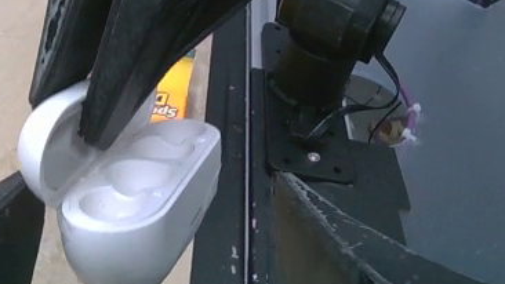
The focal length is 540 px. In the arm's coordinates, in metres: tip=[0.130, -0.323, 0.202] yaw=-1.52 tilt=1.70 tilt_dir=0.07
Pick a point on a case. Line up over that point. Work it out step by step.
Case: at (135, 203)
Where the gripper would land: (155, 188)
Gap right in the image: about -0.005 m
Gap up in the image: about -0.021 m
Image right, in the arm's axes = (cos(yaw), sin(yaw)) = (cos(-1.52), sin(-1.52)) = (0.051, -0.999)
Image up, in the arm's axes = (-sin(yaw), cos(yaw)) = (0.999, 0.051)
Move = gap right * image right + gap up * image up = -0.005 * (0.051, -0.999) + (-0.021) * (0.999, 0.051) = (-0.021, 0.004) m
Target = tip + move = (0.130, -0.323) + (-0.021, 0.004) = (0.109, -0.319) m
Length of the move = sqrt((-0.021)^2 + 0.004^2) = 0.021 m
Lined up before the move (within 0.02 m)? 0.021 >= 0.02, so no
